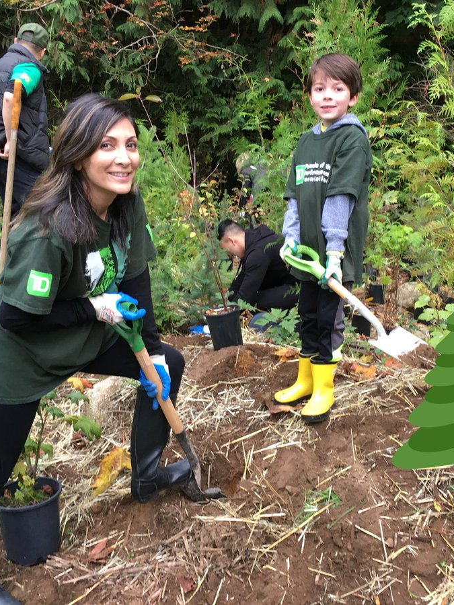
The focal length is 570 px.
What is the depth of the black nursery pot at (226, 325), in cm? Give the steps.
Endpoints: (221, 308), (229, 347)
Physical size ≈ 28.3 cm
Size in the image = sqrt((229 - 221)^2 + (347 - 308)^2) = 40 px
Depth = focal length * physical size / size in the image = 570 * 28.3 / 40 = 403.3 cm
